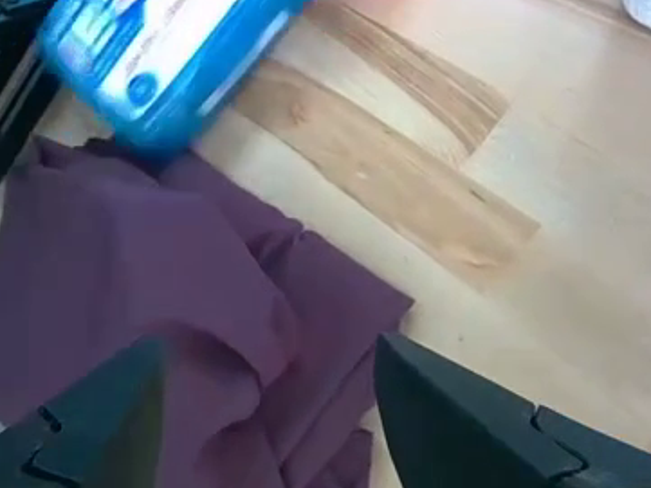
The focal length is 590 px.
The range from the camera to the surface at (228, 56) is 339 millimeters.
The nearer to the camera, of the surface at (630, 319) and the surface at (302, 90), is the surface at (630, 319).
The surface at (11, 137) appears at a camera distance of 419 millimeters.
Of the surface at (329, 177) and the surface at (201, 362), the one nearer the lens is the surface at (201, 362).
The 3D distance between the surface at (201, 362) and the surface at (302, 90) comes to 180 millimeters.
Between the surface at (228, 56) and the surface at (630, 319), the distance is 245 millimeters.
Relative to the camera, the surface at (363, 307) sits at a depth of 282 millimeters.
The segment joining the surface at (11, 137) and the surface at (329, 177) has a length of 256 millimeters.
